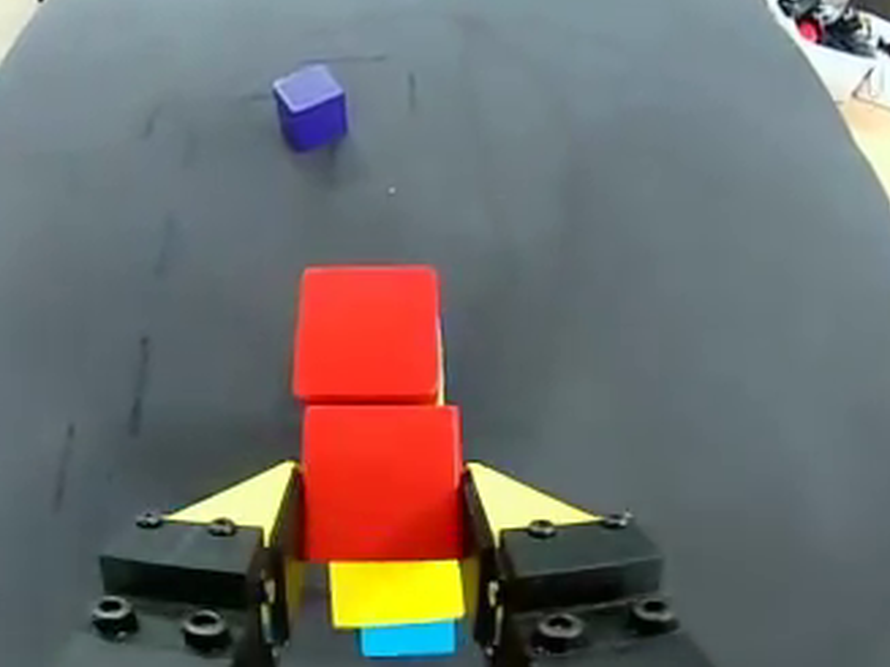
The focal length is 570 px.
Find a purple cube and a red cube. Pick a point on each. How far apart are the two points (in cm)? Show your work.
Purple cube: at (308, 93), depth ~ 29.4 cm
Red cube: at (382, 466), depth ~ 10.2 cm
Difference across the image ~ 13.0 cm
Depth difference = 29.4 - 10.2 = 19.2 cm
Straight-line distance = sqrt(difference across the image**2 + depth difference**2) = sqrt(13.0**2 + 19.2**2) = 23.2 cm
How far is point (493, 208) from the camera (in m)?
0.287
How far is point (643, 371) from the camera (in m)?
0.235
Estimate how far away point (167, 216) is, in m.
0.291
